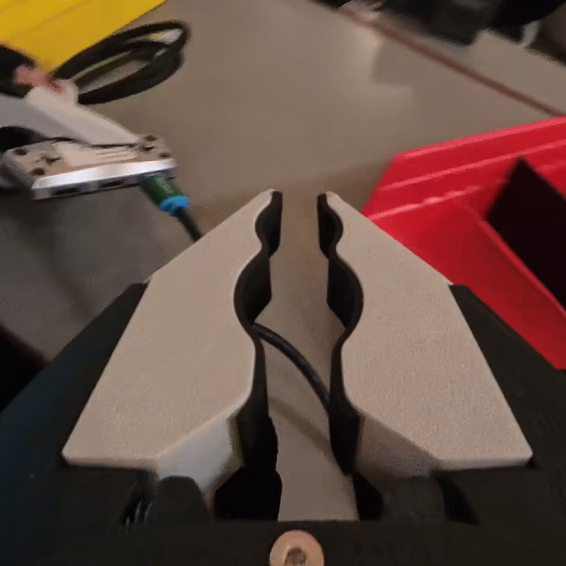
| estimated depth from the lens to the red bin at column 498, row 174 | 368 mm. |
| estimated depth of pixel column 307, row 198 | 404 mm. |
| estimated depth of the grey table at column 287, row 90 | 495 mm. |
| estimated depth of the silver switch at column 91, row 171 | 274 mm. |
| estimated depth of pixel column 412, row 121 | 504 mm. |
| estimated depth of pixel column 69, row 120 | 278 mm. |
